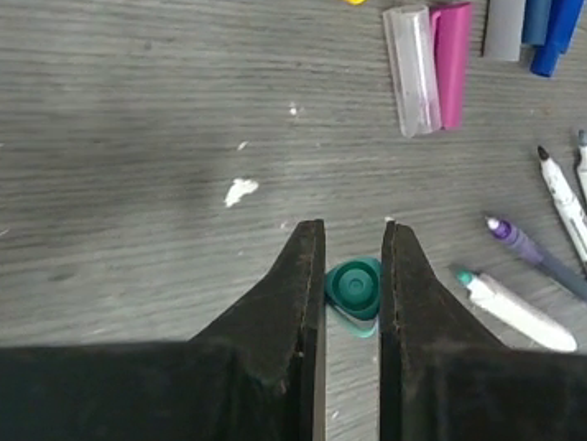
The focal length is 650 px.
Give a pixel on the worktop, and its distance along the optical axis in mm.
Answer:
(28, 130), 143 mm

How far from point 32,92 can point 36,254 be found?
0.037m

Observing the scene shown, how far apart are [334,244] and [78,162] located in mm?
87

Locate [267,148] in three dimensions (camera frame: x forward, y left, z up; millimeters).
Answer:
(182, 7, 20)

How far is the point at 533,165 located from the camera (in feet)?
0.872

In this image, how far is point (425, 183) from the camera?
227mm

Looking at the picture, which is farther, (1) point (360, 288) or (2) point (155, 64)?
(2) point (155, 64)

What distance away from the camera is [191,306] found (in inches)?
7.18

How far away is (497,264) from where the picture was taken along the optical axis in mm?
269

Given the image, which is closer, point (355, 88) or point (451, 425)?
point (451, 425)

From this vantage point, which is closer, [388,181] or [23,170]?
[23,170]

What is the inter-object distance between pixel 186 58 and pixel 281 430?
4.53 inches

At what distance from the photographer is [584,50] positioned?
266 millimetres

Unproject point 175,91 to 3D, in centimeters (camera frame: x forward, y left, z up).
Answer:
(16.0, 2.9, 3.2)

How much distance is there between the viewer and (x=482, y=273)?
0.867ft

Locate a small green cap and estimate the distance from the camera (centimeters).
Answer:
[354, 292], 12.2 centimeters

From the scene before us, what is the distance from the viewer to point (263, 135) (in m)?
0.180

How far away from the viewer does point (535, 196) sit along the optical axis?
273mm

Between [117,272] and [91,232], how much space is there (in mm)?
13
